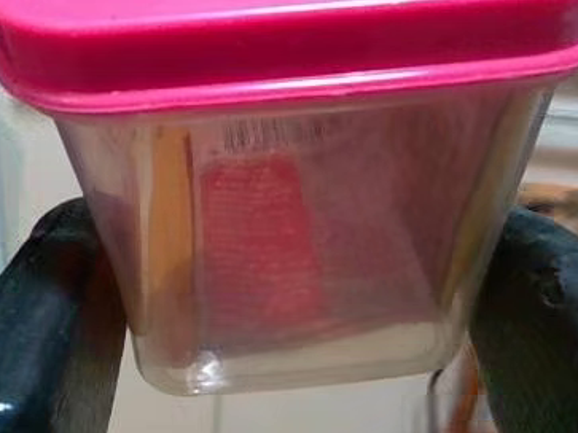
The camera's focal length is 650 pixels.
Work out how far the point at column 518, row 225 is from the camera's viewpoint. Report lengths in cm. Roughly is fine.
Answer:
9
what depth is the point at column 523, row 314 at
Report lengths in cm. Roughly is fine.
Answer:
8
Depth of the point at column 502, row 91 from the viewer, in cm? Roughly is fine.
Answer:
6
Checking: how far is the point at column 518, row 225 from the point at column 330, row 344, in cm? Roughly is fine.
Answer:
3
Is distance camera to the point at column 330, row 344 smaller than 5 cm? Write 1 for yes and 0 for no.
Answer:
0
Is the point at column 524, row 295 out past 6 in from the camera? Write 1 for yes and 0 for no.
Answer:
0
